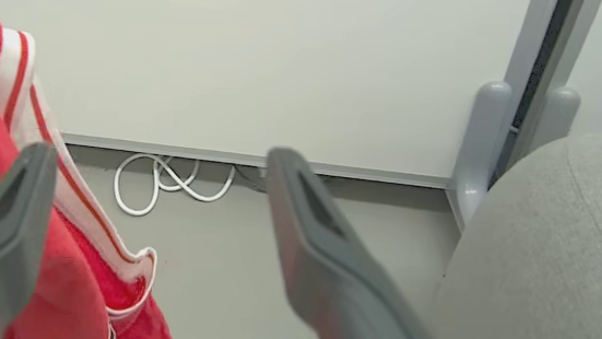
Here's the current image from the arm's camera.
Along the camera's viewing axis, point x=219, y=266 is 756mm out.
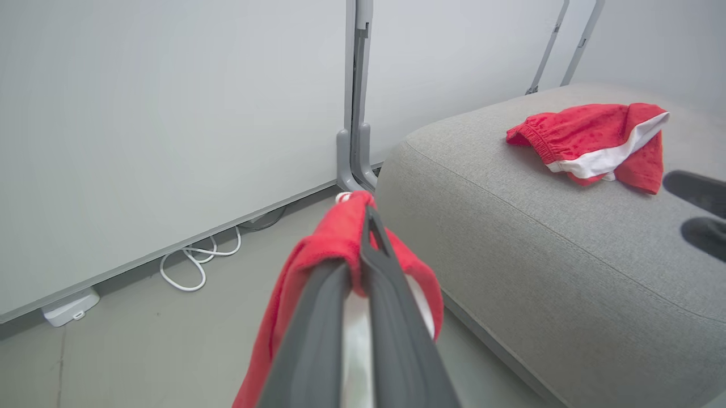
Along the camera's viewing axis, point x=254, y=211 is 732mm out.
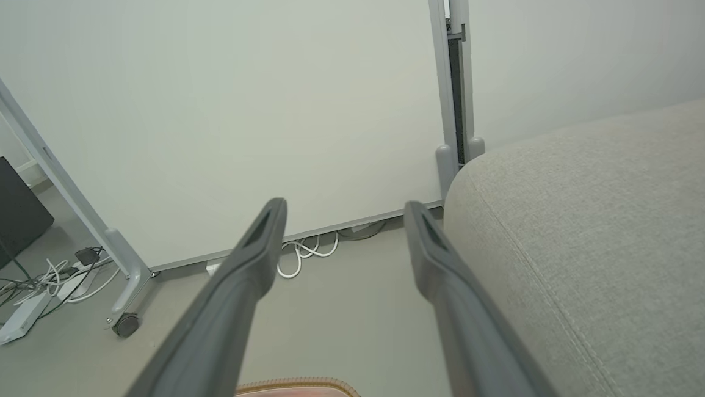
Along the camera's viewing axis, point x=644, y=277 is 213mm out.
